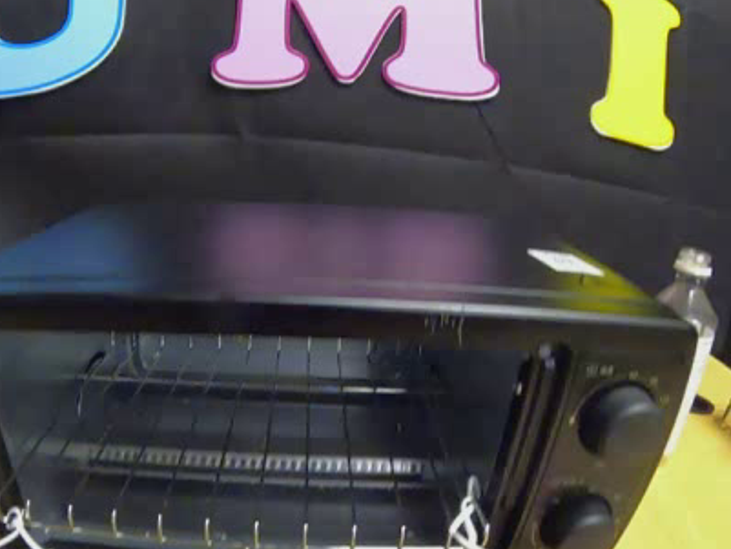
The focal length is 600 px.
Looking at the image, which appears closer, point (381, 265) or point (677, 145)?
point (381, 265)

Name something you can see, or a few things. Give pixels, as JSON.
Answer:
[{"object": "clear bottle", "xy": [688, 301]}, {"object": "black toaster oven", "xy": [305, 402]}]

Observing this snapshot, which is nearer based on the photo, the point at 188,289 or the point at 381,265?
the point at 188,289

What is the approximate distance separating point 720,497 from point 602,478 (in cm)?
23.3

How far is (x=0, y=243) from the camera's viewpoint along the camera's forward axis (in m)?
0.67

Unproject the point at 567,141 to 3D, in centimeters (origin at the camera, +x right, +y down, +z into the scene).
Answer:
(28.6, -22.3, 79.5)

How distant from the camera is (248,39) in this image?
2.263 ft

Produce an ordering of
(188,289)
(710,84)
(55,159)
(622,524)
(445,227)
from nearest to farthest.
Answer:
(188,289), (622,524), (445,227), (55,159), (710,84)

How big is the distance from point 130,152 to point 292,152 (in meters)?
0.20

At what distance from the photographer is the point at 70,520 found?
0.829ft

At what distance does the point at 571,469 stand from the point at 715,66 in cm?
93.5

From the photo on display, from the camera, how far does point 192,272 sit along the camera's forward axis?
0.23 metres

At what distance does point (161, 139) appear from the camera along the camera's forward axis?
2.287ft

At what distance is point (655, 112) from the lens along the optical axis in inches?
32.14

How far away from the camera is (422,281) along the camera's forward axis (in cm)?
24.6

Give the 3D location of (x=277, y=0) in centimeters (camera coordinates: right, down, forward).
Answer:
(-9.1, -40.5, 68.3)

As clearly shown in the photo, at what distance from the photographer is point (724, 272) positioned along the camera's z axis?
919mm

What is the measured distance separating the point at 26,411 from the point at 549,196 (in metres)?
0.73
